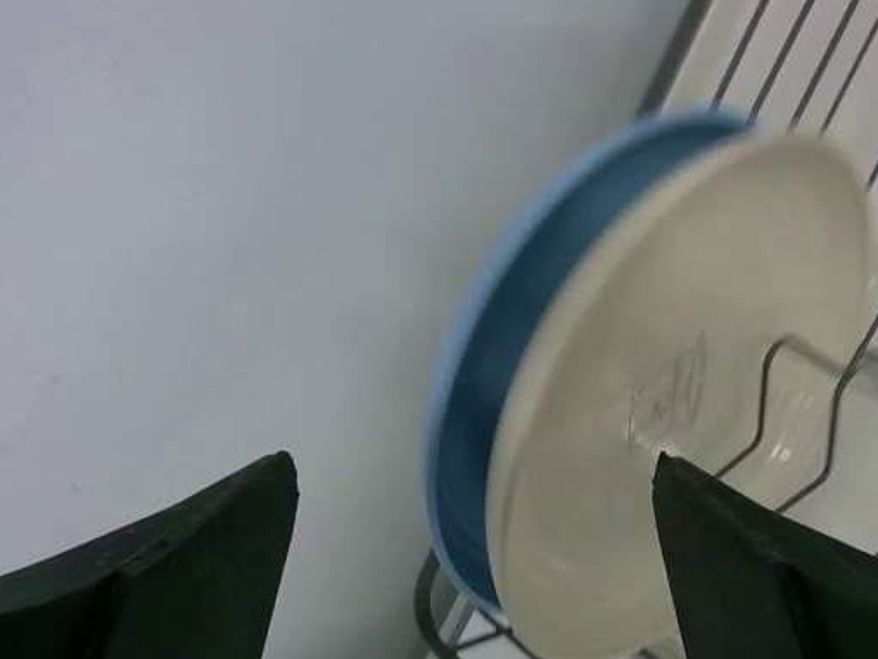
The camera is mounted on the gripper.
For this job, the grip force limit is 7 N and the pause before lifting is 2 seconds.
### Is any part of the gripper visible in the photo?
Yes, two dark fingers.

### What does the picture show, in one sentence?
A gripper's dark fingers are near a pair of plates standing upright in a wire rack.

### What's the distance to the blue plate at pixel x=493, y=341 from the camera position? Give it in centimeters.
Somewhere near 19 centimeters.

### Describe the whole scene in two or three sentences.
Two round dishes, one blue and one cream, stand on edge side by side in a dark wire rack against a pale, plain background. Two dark gripper fingers reach in from the bottom of the view, and the image is somewhat blurry.

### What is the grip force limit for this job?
7 N

### What is the fingertip distance to the cream plate at pixel x=687, y=369? Give it in centimeters.
Around 12 centimeters to the cream plate at pixel x=687, y=369.

